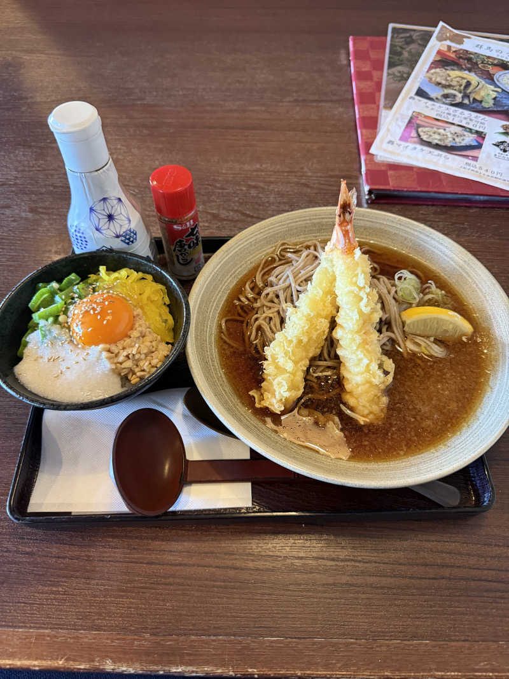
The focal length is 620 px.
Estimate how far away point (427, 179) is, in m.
0.624
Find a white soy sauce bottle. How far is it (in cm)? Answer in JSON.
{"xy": [97, 186], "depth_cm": 48.1}
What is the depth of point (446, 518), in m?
0.443
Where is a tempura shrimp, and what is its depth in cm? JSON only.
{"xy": [347, 331], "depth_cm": 48.8}
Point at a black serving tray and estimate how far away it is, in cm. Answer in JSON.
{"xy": [264, 495], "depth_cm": 45.0}
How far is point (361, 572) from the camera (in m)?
0.424
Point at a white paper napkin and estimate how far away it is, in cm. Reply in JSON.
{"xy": [91, 458], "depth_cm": 45.6}
